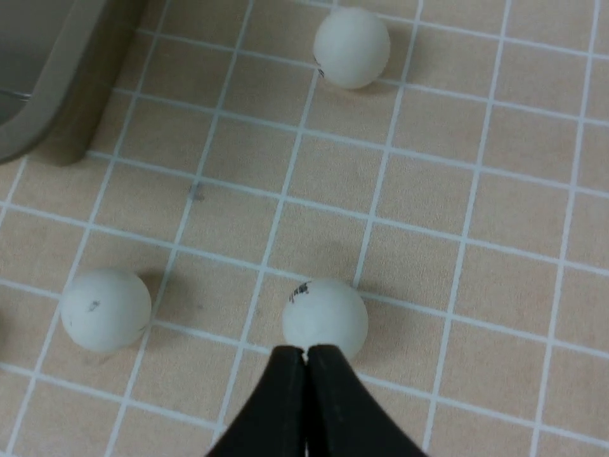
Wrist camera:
[request] Distance of the marked ball at pixel (325,320) from the lens? Use centimeters. No need to be exact. Answer in a sentence.
[reply] The distance between the lens and the marked ball at pixel (325,320) is 25cm.
[request] Distance of the spot at pixel (166,228) from the lens? Use centimeters. No need to be exact. Answer in a sentence.
[reply] The distance between the lens and the spot at pixel (166,228) is 30cm.
[request] Distance of the spot at pixel (92,130) from the lens? Use centimeters. No need to be exact. Answer in a sentence.
[reply] The distance between the lens and the spot at pixel (92,130) is 31cm.
[request] Distance of the spot at pixel (545,391) from the lens? Use centimeters. No need to be exact. Answer in a sentence.
[reply] The distance between the lens and the spot at pixel (545,391) is 27cm.
[request] Distance of the spot at pixel (11,208) from the lens? Use centimeters. No need to be exact. Answer in a sentence.
[reply] The distance between the lens and the spot at pixel (11,208) is 31cm.
[request] Distance of the spot at pixel (384,374) from the lens? Use centimeters. No need to be exact. Answer in a sentence.
[reply] The distance between the lens and the spot at pixel (384,374) is 28cm.
[request] How far is the spot at pixel (32,360) from me, looking through this camera? Use centimeters. No need to be exact. Answer in a sentence.
[reply] The estimated depth of the spot at pixel (32,360) from the camera is 28cm.
[request] How far away does the spot at pixel (266,417) sit from the point where this was shot? Use centimeters. No need to be exact. Answer in a sentence.
[reply] Seen from the camera, the spot at pixel (266,417) lies at a depth of 9cm.
